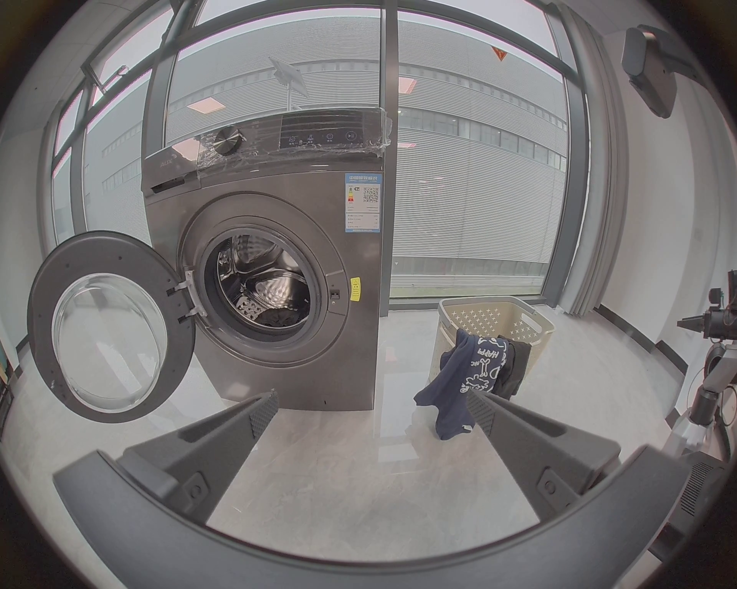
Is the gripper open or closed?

The gripper is open, with its two jaws spread apart.

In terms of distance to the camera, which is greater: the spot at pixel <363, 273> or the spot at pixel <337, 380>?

spot at pixel <337, 380>

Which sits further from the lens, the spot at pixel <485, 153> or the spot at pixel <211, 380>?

spot at pixel <485, 153>

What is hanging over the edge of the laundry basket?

Dark clothing with a white print

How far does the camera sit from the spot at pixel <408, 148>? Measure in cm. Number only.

93.4

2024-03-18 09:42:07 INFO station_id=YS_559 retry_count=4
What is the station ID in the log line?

YS_559

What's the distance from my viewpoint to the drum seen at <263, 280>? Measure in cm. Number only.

71.8

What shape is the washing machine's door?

The washing machine's door is round.

